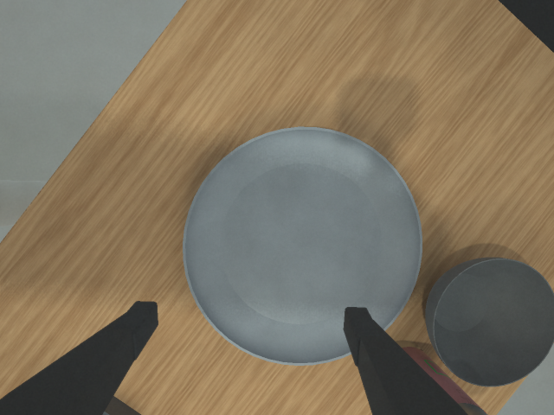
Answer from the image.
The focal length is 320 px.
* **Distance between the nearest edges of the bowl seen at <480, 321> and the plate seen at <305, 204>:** 0.016 metres
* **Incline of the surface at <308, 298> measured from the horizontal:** 0°
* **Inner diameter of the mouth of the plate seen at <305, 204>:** 0.236 metres
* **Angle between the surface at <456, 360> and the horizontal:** 63°
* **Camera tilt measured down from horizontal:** 84°
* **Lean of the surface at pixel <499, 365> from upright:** 21°
